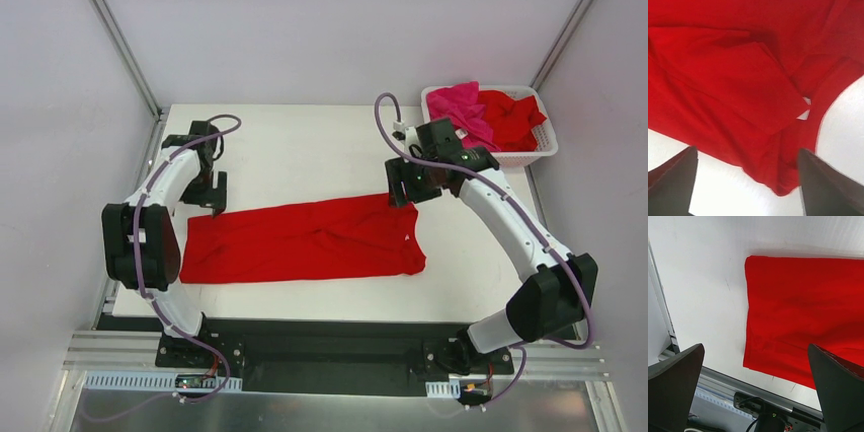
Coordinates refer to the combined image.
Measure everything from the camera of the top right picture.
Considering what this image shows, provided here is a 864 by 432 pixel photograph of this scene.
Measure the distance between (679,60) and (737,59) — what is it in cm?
7.0

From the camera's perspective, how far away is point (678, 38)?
11.42 inches

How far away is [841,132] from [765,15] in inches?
6.45

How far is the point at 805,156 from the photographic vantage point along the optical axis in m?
0.129

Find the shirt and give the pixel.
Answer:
(691, 61)

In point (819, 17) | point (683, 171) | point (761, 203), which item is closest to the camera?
point (683, 171)

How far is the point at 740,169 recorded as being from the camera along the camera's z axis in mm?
347

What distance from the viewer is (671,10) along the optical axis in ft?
0.925

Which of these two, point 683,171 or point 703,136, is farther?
point 703,136

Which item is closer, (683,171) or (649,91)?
(683,171)

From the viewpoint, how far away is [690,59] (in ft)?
0.980

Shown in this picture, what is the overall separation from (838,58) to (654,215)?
26.0 cm

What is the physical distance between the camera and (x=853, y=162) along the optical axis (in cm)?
32.5

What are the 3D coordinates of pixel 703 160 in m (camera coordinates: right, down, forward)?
(-0.072, 0.072, 0.349)

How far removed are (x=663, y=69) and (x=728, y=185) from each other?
18.0 cm

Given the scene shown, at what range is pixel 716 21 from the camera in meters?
0.284

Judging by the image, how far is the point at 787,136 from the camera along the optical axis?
1.036 ft

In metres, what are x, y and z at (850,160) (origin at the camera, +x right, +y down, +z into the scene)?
(0.117, 0.065, 0.325)
